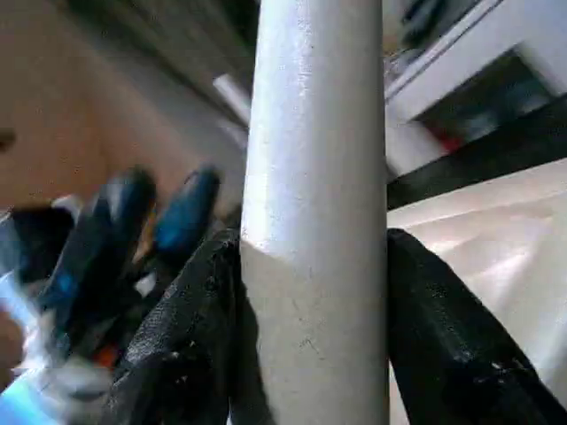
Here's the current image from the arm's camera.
Q: How much distance separates the camera from the surface at (x=282, y=262)? Reply in plain English.
A: It's roughly 90 mm from the lens.
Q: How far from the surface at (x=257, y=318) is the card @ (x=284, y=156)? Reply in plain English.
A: This image doesn't seem to have a card in it.
Q: i need the depth for the white tubular leg
Reply in plain English.
A: Around 93 mm.
